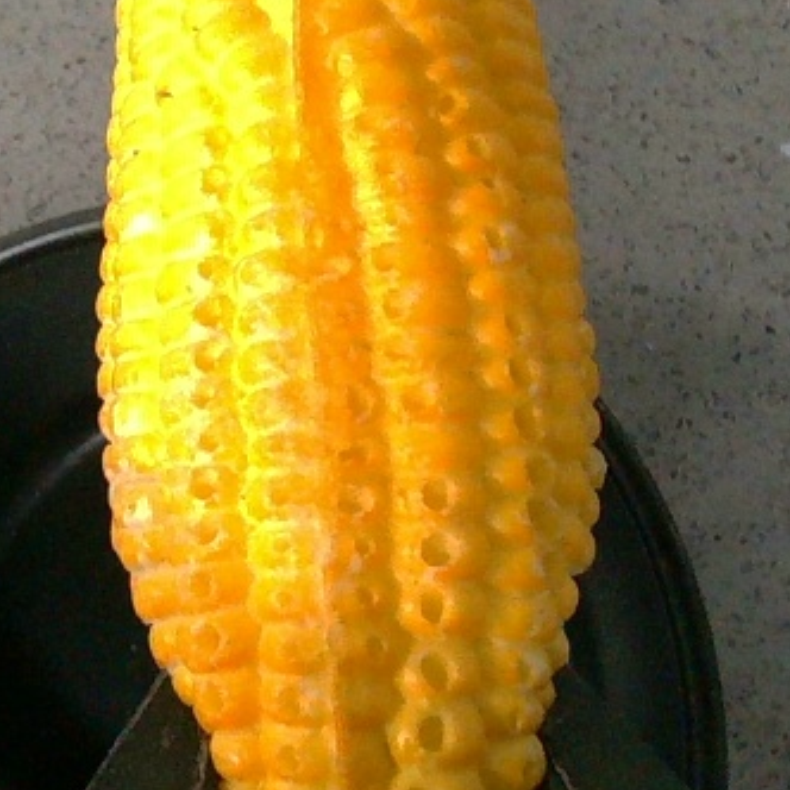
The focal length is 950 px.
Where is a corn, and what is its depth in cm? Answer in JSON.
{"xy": [348, 379], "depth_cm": 7.3}
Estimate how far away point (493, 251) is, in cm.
7.7
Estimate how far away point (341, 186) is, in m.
0.077
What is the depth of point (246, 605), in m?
0.073
